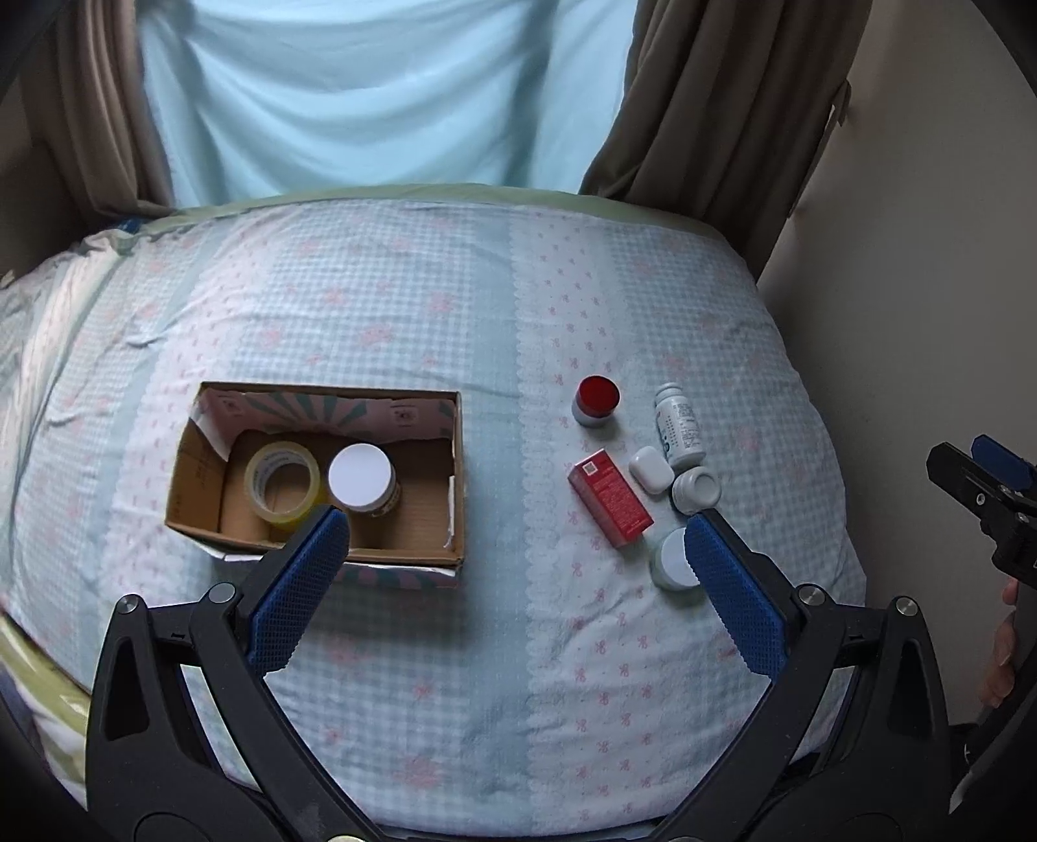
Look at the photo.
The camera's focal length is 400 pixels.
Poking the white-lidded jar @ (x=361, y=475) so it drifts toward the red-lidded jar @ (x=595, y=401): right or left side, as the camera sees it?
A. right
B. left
B
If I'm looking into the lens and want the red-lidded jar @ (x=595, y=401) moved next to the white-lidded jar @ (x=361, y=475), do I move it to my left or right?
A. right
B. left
A
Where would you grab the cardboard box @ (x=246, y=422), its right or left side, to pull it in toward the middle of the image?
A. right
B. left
A
